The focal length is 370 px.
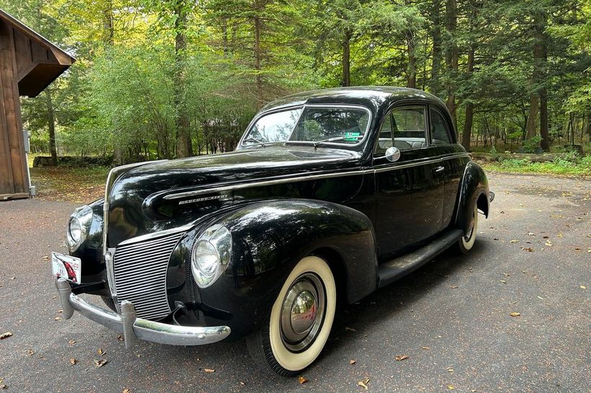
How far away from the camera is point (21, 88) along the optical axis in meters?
12.5

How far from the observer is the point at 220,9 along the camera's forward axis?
35.8 feet

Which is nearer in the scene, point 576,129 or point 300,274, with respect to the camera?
point 300,274

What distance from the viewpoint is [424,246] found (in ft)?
12.3

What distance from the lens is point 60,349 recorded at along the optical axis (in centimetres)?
269

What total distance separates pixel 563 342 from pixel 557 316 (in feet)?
1.49

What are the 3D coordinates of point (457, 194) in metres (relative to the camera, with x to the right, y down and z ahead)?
(1.85, -0.02, 4.27)

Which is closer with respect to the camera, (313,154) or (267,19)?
(313,154)

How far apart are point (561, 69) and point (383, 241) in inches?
613

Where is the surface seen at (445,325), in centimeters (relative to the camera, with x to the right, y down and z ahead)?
(115, 99, 287)

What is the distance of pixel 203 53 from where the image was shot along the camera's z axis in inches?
474

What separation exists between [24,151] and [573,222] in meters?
11.7

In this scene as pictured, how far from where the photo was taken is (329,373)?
232cm

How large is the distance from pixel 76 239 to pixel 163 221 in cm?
91

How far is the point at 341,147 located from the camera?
3189 millimetres

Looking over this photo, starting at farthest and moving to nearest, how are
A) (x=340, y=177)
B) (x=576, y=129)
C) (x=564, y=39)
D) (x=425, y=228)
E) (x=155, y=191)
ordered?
(x=576, y=129) > (x=564, y=39) > (x=425, y=228) > (x=340, y=177) > (x=155, y=191)

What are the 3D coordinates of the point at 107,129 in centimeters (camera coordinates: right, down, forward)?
(-615, -220, 1227)

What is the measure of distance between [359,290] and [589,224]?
5.03 m

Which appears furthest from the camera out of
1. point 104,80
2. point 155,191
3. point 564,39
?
point 564,39

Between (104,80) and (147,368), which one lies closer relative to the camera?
(147,368)

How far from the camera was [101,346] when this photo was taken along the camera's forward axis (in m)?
2.71

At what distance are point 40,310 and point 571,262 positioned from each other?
5414mm

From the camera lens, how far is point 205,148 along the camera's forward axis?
639 inches
